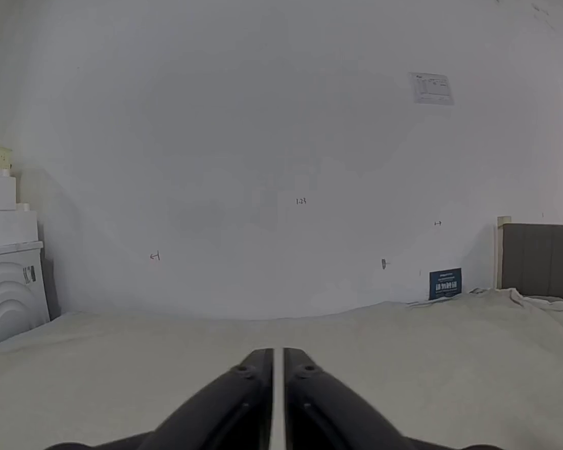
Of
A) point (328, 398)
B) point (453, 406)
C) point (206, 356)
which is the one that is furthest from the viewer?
point (206, 356)

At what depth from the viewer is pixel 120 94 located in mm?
1160

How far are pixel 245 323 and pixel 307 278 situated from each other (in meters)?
0.313

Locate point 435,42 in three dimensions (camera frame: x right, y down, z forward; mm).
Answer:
(793, -936, 1156)

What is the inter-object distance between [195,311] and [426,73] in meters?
1.537

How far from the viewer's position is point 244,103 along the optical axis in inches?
45.82

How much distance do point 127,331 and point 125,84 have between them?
3.647ft

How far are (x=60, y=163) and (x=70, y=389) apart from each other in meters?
1.163

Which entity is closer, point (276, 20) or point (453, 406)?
point (453, 406)

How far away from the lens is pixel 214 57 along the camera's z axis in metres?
1.156

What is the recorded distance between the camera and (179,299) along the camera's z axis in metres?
1.176

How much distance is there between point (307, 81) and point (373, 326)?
1.020 meters

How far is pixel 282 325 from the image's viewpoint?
1024mm

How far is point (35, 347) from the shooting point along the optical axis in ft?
2.183

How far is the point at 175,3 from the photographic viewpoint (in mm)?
1142

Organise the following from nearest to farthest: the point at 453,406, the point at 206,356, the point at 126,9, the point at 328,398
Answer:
the point at 328,398 < the point at 453,406 < the point at 206,356 < the point at 126,9

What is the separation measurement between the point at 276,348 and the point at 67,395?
1.943 feet

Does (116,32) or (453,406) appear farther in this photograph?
(116,32)

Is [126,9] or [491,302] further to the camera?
[126,9]

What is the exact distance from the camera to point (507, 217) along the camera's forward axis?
1076 millimetres

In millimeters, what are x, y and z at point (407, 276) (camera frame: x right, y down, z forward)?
(552, 225, 1177)

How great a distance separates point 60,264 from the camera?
1183 millimetres

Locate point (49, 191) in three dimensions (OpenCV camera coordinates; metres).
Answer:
(-1.194, -0.171, 1.176)
